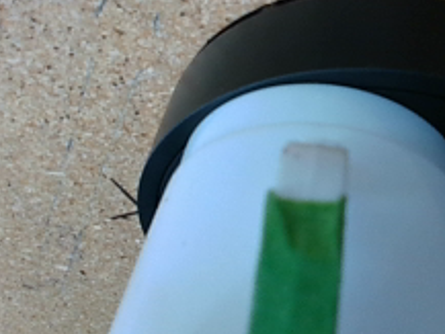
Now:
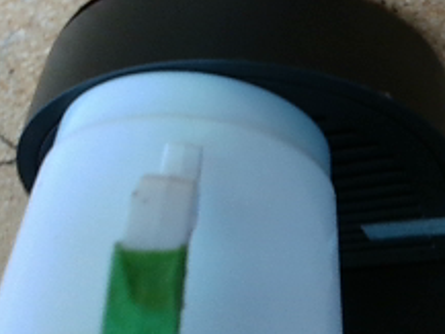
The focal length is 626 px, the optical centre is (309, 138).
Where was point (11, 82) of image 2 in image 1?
[135, 126]
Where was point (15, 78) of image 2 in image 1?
[139, 121]
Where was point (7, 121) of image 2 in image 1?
[127, 169]
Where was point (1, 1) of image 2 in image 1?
[133, 36]
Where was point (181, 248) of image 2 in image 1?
[340, 200]
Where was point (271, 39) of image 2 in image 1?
[404, 48]
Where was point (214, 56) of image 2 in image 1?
[345, 64]
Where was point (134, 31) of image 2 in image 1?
[262, 50]
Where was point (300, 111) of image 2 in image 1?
[434, 128]
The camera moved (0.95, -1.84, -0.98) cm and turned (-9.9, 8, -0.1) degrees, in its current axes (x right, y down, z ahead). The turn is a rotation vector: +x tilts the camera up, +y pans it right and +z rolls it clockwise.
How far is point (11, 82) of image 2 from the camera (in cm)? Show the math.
Match in image 1: (135, 126)
Lens distortion: small
With the camera's turn undone = (135, 126) rotated by (9.9, -8, 0.1) degrees = (32, 12)
Shift in y = 12 - 82 = -70 px
Pixels from centre = 12 - 138 = -126 px
Depth = (focal length * move down - pixels from centre * move ahead) / shift = (626 * (-1.84) - (-126) * (-0.98)) / (-70) = (-1151.84 - 123.48) / (-70) = -1275.32 / (-70) = 18.2 cm
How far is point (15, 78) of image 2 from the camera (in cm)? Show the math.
Match in image 1: (139, 121)
Lens distortion: small
With the camera's turn undone = (139, 121) rotated by (9.9, -8, 0.1) degrees = (36, 7)
Shift in y = 7 - 78 = -71 px
Pixels from centre = 7 - 138 = -131 px
Depth = (focal length * move down - pixels from centre * move ahead) / shift = (626 * (-1.84) - (-131) * (-0.98)) / (-71) = (-1151.84 - 128.38) / (-71) = -1280.22 / (-71) = 18.0 cm
